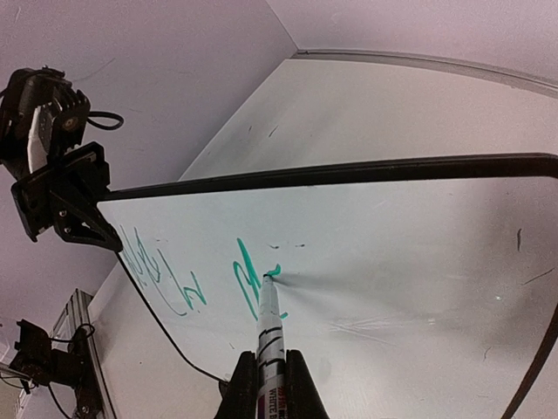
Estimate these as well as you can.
**what depth is the marker near (270, 327) at**
approx. 0.103 metres

**How far away does pixel (396, 202) sit from the point where this was shot?**
approx. 0.089 metres

**camera to pixel (359, 58) distance pls**
approx. 0.488 metres

**Measure the marker near (270, 327) to pixel (168, 73), straight line.**
approx. 0.540 metres

**closer one? pixel (509, 175) / pixel (207, 47)**
pixel (509, 175)

